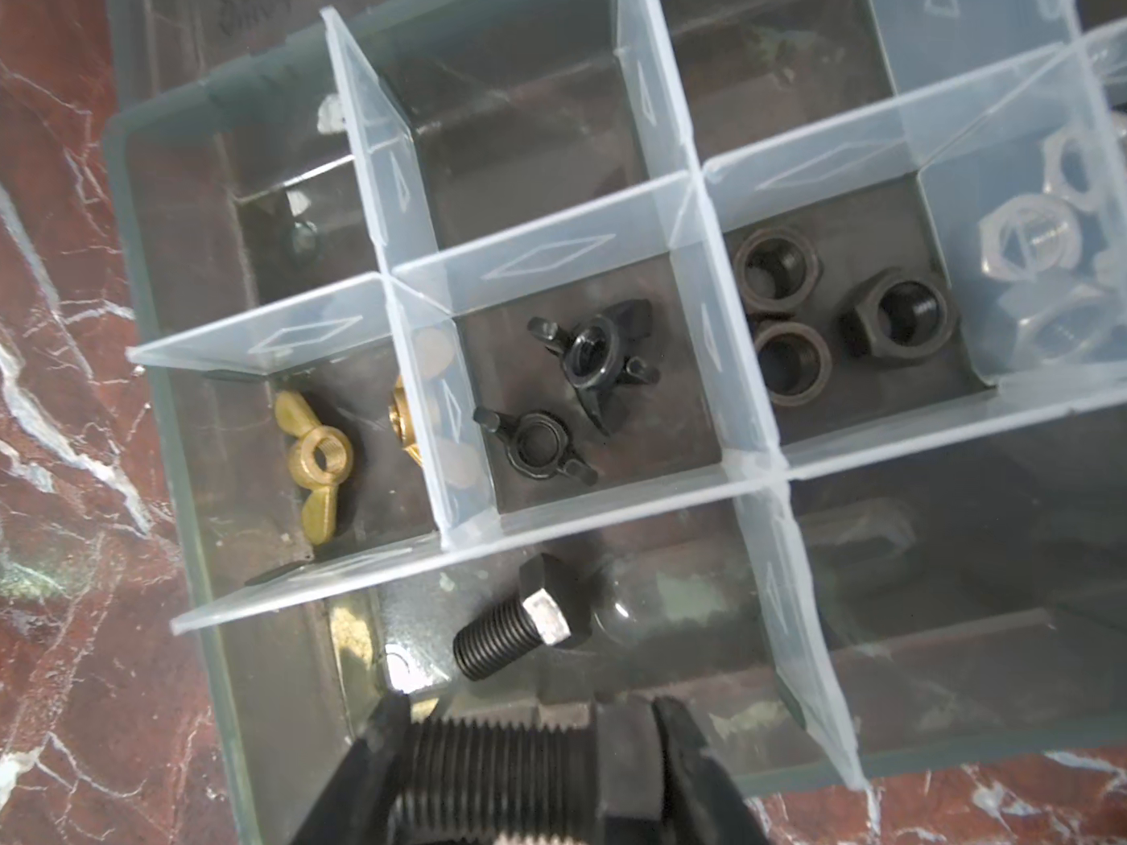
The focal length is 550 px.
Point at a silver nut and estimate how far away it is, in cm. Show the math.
Pixel: (1028, 234)
Edge pixels: (981, 242), (1080, 230)
Span in the image = sqrt((1080 - 981)**2 + (242 - 230)**2) = 100 px
Real span ~ 2.3 cm
Depth = focal length * real span / span in the image = 550 * 2.3 / 100 = 12.7 cm
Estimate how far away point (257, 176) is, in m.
0.191
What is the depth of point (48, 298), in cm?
21.3
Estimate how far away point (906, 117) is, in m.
0.119
